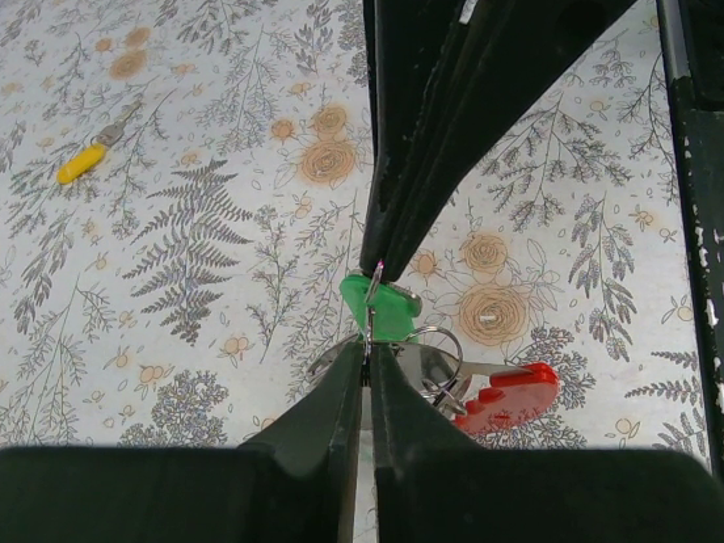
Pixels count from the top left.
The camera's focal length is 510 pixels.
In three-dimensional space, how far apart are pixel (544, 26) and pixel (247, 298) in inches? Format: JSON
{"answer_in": 11.3}
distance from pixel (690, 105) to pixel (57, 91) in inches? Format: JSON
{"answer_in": 21.7}
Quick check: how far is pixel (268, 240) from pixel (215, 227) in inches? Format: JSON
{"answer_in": 1.8}
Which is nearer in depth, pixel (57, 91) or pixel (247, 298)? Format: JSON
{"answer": "pixel (247, 298)"}
